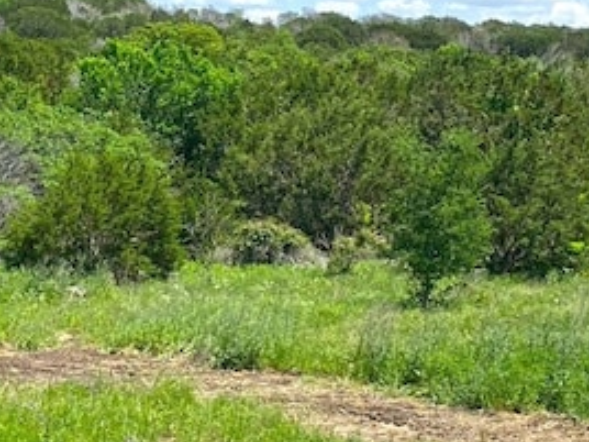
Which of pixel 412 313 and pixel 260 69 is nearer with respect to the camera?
pixel 412 313

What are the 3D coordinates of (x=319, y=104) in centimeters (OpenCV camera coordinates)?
(81, -372, 3869)

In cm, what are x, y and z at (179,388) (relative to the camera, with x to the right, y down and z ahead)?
(-121, 175, 1303)

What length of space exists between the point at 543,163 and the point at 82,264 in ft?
38.8

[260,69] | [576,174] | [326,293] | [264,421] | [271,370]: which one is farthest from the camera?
[260,69]

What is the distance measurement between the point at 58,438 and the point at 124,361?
18.8 ft

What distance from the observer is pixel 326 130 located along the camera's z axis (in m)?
37.5

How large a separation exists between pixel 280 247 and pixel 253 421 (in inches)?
880

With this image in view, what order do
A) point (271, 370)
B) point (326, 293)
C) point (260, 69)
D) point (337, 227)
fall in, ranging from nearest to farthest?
point (271, 370), point (326, 293), point (337, 227), point (260, 69)

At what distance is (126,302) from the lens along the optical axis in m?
20.9

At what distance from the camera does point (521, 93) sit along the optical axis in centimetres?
4067

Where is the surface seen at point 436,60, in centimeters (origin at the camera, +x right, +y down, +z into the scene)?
(515, -583, 4375)

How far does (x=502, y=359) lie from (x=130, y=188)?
47.9 feet

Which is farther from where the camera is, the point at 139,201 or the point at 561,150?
the point at 561,150

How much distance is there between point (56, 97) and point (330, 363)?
3166 cm

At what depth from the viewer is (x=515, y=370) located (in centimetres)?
1341

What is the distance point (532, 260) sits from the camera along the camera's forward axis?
29.9 m

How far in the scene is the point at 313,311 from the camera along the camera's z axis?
65.7 ft

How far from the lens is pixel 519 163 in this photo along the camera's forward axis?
30.0 meters

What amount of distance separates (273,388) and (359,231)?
20453 millimetres

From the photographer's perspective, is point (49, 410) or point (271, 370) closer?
point (49, 410)

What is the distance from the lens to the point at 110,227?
2637cm

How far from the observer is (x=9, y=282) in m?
22.1
